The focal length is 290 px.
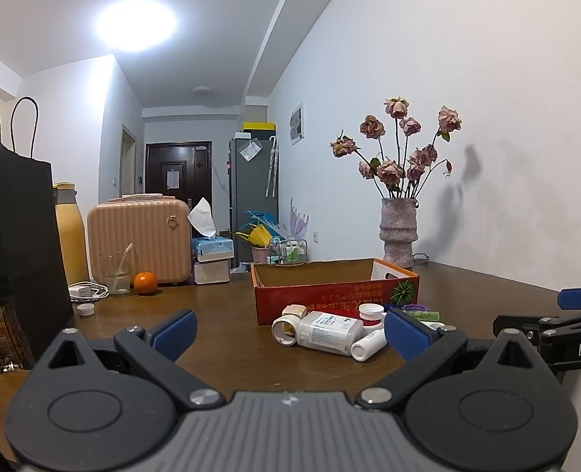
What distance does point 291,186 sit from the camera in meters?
2.926

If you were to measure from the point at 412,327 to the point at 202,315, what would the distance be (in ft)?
1.669

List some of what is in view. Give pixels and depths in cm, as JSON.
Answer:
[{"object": "suitcase", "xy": [137, 243], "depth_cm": 71.4}, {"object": "flask", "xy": [71, 239], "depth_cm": 66.6}]

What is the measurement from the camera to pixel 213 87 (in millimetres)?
3741

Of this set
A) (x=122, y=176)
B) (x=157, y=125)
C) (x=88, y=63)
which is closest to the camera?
(x=88, y=63)

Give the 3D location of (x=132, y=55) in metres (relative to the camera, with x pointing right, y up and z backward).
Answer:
(-1.746, 2.003, -2.453)

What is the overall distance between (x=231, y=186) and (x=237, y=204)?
236 mm

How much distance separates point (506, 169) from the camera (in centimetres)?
69.7

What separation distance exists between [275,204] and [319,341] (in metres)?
3.114

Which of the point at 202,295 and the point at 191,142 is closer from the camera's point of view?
the point at 202,295

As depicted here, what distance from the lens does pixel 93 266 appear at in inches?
26.00

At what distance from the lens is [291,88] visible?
277.9 centimetres

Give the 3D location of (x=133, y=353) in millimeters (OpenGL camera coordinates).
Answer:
(-47, -35, -74)

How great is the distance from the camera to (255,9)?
200.7cm

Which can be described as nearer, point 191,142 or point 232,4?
point 232,4

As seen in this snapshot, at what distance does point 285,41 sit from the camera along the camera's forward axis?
2.391 meters

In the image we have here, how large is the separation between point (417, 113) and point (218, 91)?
3632 millimetres

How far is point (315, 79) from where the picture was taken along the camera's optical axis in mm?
2161
